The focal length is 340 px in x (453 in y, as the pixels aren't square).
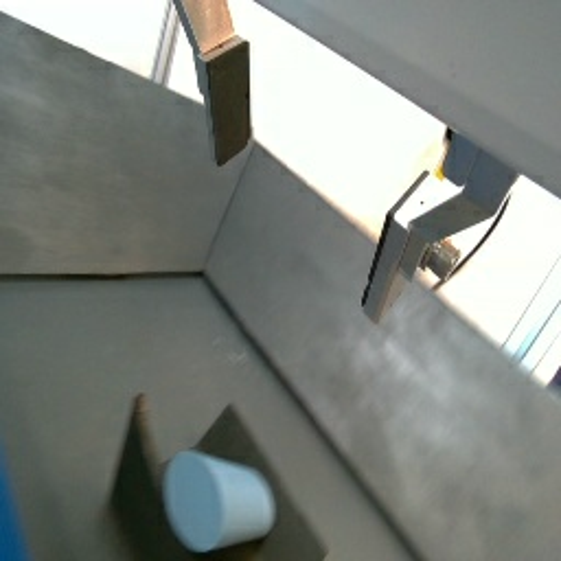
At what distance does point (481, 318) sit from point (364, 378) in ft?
0.704

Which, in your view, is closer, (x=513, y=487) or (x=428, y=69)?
(x=428, y=69)

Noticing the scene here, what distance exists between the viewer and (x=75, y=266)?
1.247 ft

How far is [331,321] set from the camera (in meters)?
0.446

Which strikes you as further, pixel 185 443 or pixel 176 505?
pixel 185 443

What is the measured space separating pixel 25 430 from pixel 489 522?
16.10 inches

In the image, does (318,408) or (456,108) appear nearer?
(456,108)

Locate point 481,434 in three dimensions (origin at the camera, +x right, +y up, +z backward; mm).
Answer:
(221, -122, -362)

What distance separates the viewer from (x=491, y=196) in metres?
0.088

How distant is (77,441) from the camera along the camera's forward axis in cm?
26.0

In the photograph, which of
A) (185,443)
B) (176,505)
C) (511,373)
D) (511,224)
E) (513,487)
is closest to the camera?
(176,505)

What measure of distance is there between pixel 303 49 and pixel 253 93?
136 mm

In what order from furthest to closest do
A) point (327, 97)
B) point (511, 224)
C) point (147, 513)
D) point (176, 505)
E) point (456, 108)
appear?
point (327, 97) > point (511, 224) > point (147, 513) > point (176, 505) > point (456, 108)

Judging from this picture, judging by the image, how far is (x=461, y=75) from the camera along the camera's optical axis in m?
0.066

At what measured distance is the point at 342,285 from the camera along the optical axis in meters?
0.466

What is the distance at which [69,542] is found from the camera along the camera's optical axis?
8.41 inches

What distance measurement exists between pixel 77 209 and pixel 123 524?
10.69 inches

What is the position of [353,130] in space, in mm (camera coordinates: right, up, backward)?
(140, 201, -599)

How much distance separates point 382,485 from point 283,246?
27.1 cm

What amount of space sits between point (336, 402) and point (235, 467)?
19.6 cm

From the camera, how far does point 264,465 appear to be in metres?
0.280

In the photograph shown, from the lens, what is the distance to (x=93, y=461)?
0.256 meters

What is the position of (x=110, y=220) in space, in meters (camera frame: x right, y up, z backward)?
(-0.198, 0.057, -0.414)
